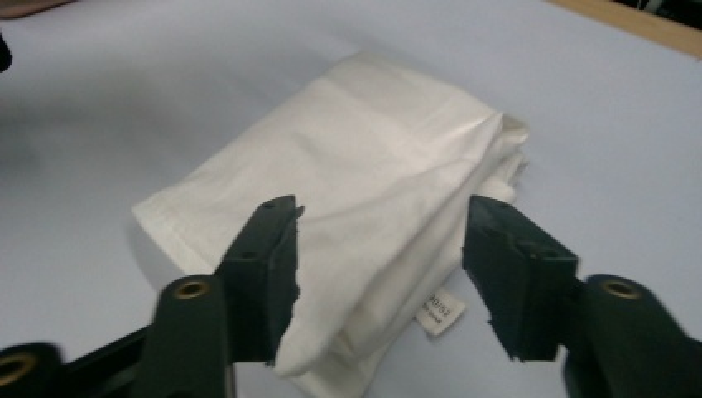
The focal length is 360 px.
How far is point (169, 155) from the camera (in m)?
0.223
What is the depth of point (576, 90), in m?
0.264
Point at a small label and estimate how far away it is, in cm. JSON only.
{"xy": [439, 310], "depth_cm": 16.5}
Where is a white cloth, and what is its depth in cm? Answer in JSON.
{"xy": [381, 145], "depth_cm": 19.2}
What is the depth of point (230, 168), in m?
0.215
